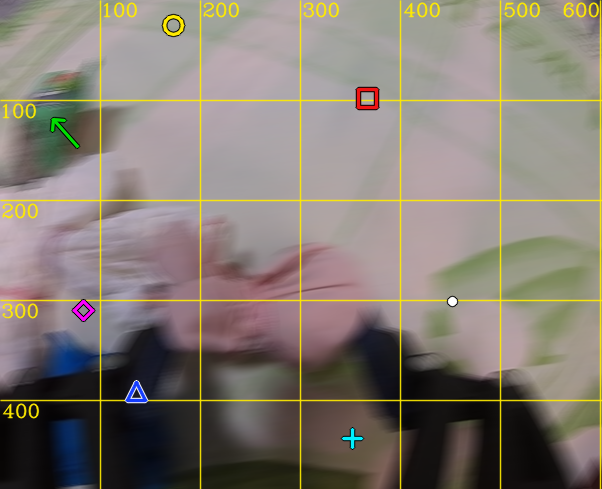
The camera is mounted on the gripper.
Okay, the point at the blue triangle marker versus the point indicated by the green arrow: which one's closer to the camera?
point at the blue triangle marker
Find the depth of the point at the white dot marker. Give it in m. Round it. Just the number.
0.12
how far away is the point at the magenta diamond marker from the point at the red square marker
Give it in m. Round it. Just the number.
0.19
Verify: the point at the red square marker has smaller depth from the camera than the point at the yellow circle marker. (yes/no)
Yes
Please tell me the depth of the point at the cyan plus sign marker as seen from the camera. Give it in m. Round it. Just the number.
0.11
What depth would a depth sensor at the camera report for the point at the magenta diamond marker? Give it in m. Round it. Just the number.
0.12
